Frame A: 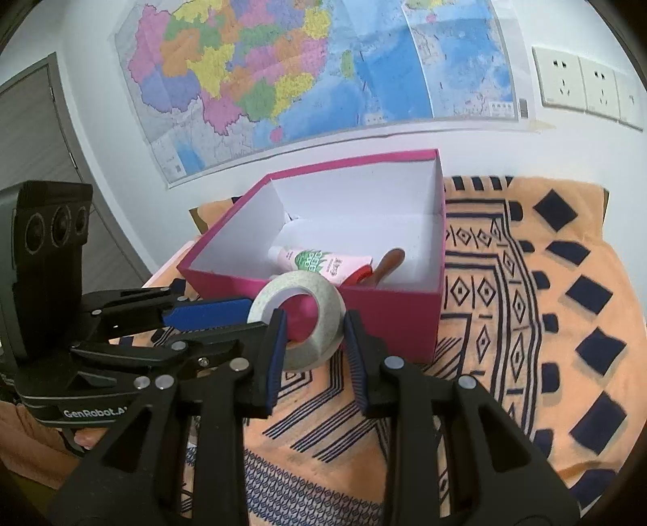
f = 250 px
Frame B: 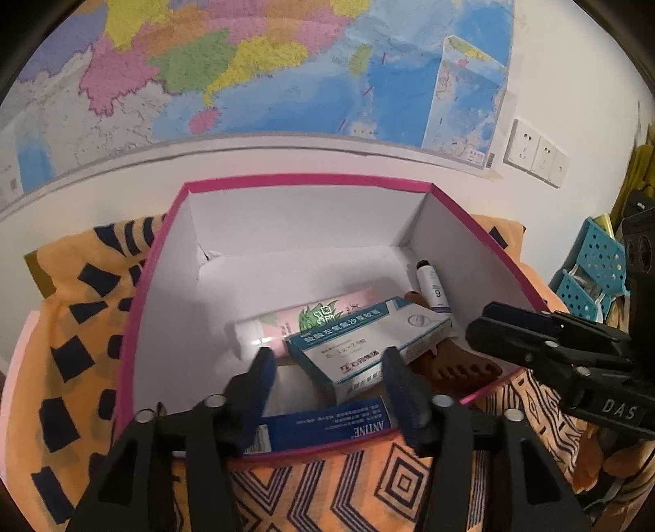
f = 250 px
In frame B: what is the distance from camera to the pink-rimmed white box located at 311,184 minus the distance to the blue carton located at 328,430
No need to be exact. 13 cm.
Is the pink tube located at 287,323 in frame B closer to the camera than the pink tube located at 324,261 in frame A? Yes.
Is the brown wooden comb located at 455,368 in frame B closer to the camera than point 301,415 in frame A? Yes.
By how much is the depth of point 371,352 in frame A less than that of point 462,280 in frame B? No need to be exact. 17 cm.
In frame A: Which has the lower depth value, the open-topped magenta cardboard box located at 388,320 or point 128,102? The open-topped magenta cardboard box located at 388,320.
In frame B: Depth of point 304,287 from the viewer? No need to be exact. 28 cm.
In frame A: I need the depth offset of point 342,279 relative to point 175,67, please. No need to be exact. -9 cm.
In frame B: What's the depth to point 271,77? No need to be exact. 19 cm.
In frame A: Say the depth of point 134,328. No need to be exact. 12 cm.
